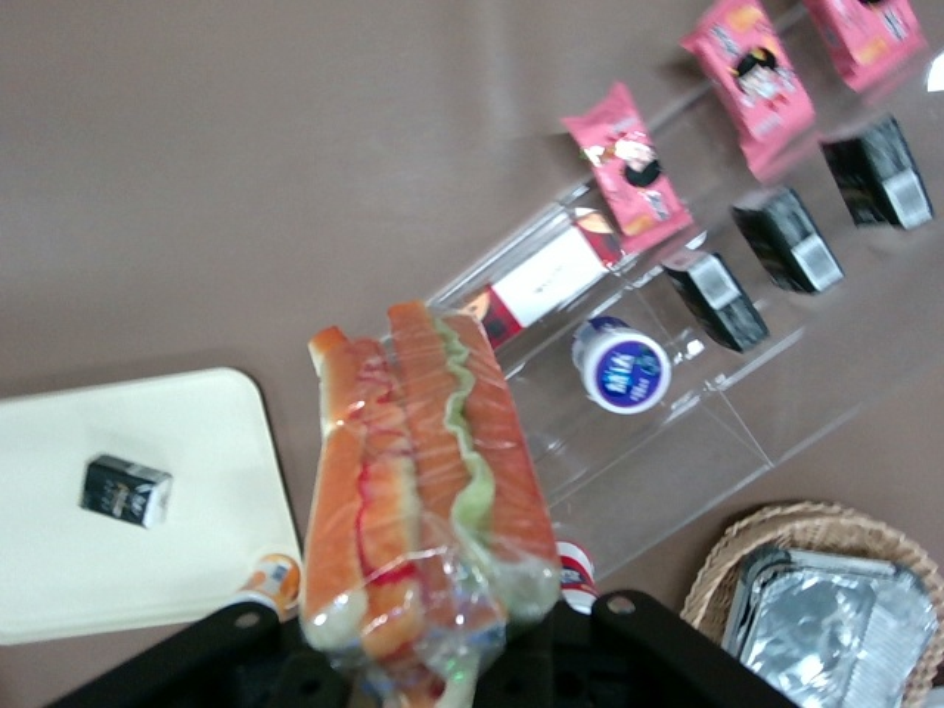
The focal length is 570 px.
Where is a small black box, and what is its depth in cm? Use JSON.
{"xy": [716, 298], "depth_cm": 38.5}
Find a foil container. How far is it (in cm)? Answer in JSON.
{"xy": [834, 630], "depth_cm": 53.9}
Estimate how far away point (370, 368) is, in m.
0.136
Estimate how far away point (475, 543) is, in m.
0.096
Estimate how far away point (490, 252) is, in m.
0.527
